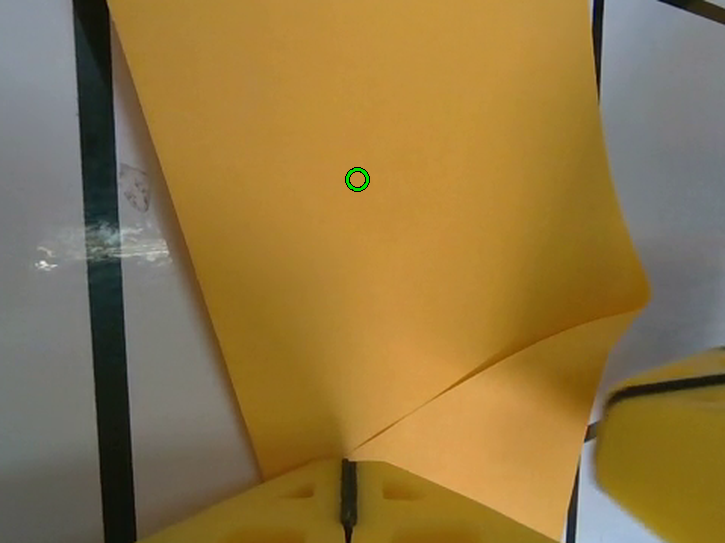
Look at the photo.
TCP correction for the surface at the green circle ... Right: 1 mm, up: 45 mm
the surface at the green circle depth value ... 90 mm
